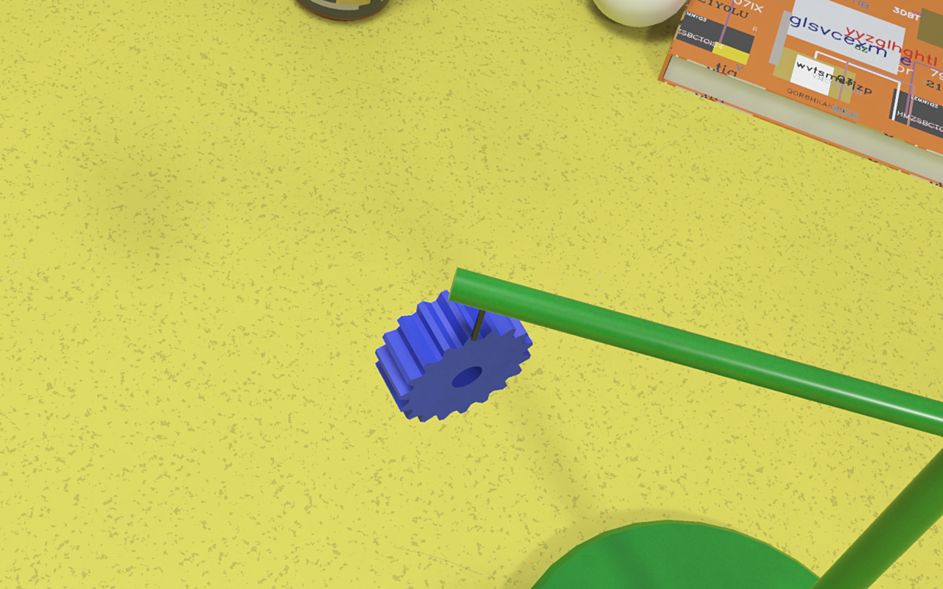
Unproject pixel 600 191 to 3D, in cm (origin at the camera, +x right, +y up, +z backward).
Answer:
(6.1, 4.8, -58.7)

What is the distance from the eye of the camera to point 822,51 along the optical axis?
652 mm

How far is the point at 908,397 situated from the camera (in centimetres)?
27.6

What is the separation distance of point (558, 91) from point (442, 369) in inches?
14.09

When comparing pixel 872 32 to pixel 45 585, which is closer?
pixel 45 585

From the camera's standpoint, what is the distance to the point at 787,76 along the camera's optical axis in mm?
634

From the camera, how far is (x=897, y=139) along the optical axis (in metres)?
0.621

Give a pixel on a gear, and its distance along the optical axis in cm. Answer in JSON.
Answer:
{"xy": [448, 358], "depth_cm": 28.7}

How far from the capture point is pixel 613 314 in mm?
271

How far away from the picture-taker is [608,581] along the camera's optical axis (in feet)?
1.470

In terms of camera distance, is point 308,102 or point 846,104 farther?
point 846,104

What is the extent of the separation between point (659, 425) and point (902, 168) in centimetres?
22.3

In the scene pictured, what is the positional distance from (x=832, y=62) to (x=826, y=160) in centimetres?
5.7

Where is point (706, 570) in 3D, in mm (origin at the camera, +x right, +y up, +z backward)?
(86, -102, -458)

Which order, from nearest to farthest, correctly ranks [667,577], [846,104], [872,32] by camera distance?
1. [667,577]
2. [846,104]
3. [872,32]

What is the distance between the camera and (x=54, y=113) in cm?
55.4

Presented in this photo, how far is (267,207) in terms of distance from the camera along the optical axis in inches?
21.40

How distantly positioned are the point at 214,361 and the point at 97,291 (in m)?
0.057
